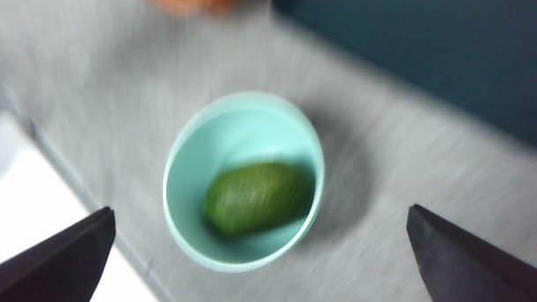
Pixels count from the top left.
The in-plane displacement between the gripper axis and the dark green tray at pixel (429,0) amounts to 0.137 m to the right and 0.047 m up.
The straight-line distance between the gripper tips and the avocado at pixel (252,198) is 0.151 m.
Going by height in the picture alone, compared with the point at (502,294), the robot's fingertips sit higher.
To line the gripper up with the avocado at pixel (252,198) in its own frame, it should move 0.006 m to the left and 0.075 m down.
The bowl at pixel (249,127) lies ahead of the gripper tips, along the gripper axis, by 0.182 m.
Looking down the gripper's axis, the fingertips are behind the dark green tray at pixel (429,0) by 0.237 m.
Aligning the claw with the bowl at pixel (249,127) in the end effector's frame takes 0.010 m to the left and 0.043 m down.
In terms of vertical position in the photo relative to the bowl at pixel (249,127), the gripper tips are further down.
